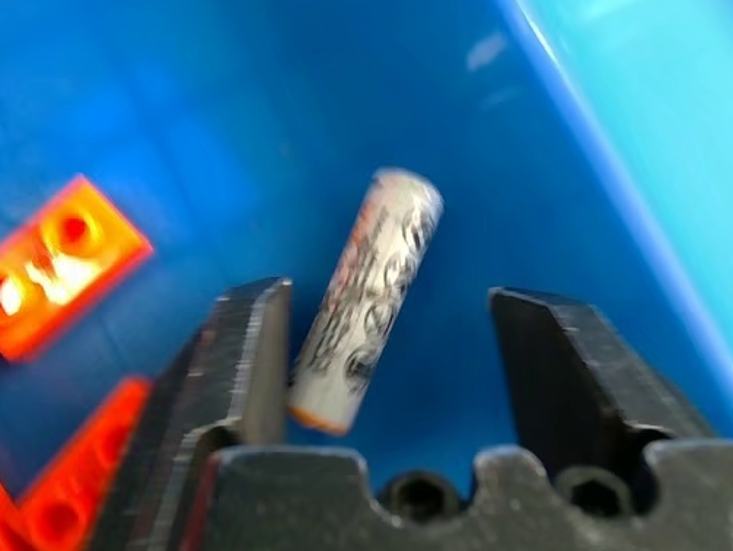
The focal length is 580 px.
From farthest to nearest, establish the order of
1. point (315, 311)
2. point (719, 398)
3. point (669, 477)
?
point (315, 311) → point (719, 398) → point (669, 477)

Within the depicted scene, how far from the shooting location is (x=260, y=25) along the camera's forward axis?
5.37 inches

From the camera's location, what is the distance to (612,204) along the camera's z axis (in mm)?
101

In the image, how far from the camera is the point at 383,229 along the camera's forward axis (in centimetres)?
11.4

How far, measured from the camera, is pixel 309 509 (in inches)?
2.17

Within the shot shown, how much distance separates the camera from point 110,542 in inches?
2.35

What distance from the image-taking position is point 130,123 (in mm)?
131

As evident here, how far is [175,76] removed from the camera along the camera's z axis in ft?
0.44

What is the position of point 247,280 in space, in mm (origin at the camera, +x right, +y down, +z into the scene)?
(-26, 1, 125)

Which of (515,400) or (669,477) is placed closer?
(669,477)

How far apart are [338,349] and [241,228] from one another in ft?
0.12

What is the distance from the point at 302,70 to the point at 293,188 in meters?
0.03

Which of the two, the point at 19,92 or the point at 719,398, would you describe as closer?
the point at 719,398

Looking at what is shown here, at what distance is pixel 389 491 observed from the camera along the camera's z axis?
0.196 ft

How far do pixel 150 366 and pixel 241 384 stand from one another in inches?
2.33

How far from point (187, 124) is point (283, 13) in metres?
0.04

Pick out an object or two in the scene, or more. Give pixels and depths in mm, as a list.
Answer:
- battery (366, 298): 112 mm

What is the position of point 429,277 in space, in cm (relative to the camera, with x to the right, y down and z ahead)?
(1.3, 0.1, 12.4)
